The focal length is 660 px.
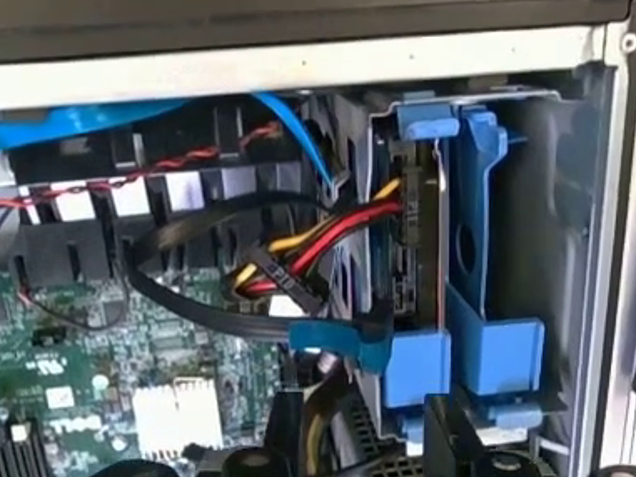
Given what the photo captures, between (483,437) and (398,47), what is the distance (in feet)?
0.460

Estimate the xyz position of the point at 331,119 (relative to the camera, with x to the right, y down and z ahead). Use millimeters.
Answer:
(5, -48, 261)

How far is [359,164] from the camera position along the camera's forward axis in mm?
211

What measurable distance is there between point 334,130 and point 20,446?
25.0 cm

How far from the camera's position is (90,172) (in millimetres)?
236

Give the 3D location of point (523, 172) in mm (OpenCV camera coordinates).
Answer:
(78, -25, 251)

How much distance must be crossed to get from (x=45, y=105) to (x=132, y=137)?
6.2 centimetres

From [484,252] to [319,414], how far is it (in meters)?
0.115

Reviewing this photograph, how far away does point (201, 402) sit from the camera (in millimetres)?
359

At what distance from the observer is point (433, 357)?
0.715ft

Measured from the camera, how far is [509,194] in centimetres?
26.3

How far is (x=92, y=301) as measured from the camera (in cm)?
34.1

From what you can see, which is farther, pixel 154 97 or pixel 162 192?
pixel 162 192

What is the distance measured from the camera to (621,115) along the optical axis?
0.186 m

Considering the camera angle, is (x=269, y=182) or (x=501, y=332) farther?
(x=269, y=182)

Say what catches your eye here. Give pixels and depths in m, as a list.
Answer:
- disk (423, 232): 0.207 m
- drive cage (556, 207): 0.233 m

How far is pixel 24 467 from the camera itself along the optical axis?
361 millimetres

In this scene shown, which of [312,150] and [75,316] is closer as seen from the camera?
[312,150]
